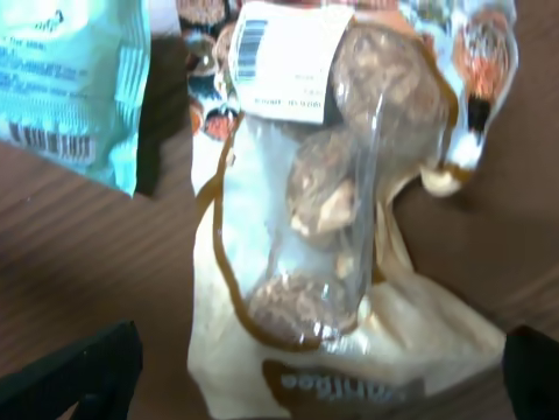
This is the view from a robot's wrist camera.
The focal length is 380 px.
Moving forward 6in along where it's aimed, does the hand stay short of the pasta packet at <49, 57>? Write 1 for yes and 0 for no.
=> 0
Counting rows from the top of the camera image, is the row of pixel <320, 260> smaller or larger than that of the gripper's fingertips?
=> smaller
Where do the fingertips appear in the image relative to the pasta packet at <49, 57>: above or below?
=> below
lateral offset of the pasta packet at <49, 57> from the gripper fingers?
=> left 9cm
